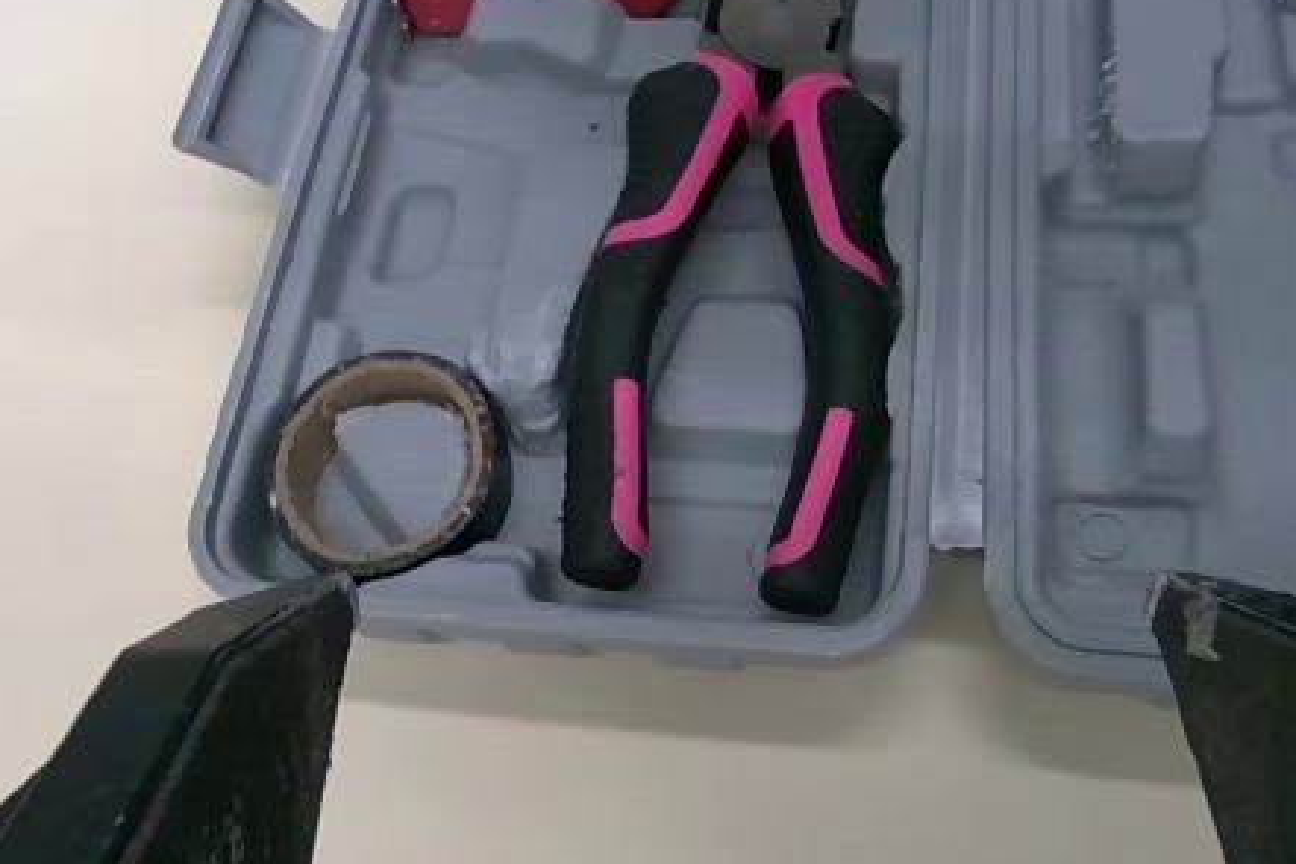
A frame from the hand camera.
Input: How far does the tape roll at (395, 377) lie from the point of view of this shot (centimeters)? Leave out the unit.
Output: 20.4
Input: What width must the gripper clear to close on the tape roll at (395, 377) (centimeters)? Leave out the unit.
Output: 4.0
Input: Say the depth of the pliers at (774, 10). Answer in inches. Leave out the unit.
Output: 8.7
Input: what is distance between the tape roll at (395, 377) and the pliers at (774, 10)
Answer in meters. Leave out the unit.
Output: 0.101
